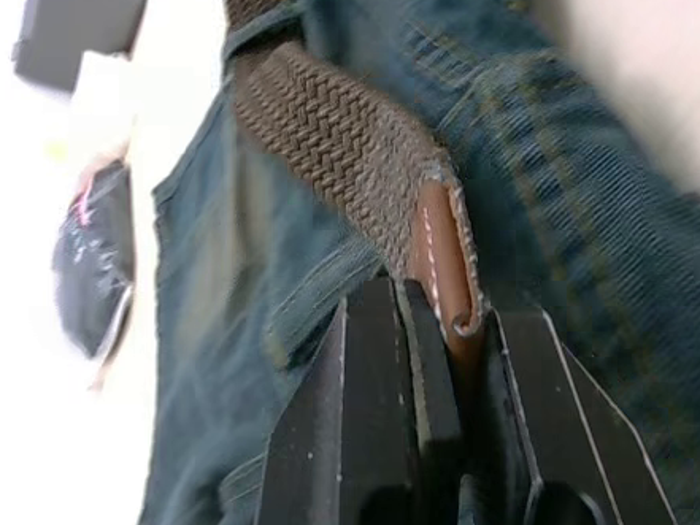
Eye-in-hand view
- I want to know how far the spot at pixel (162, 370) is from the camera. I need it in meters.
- 0.412 meters
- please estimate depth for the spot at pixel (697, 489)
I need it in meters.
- 0.092 meters
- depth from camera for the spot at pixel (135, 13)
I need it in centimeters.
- 74.6 centimeters
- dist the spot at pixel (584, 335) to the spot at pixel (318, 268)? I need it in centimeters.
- 8.2 centimeters
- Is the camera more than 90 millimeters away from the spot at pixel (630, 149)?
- Yes
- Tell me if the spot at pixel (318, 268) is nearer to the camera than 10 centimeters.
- No
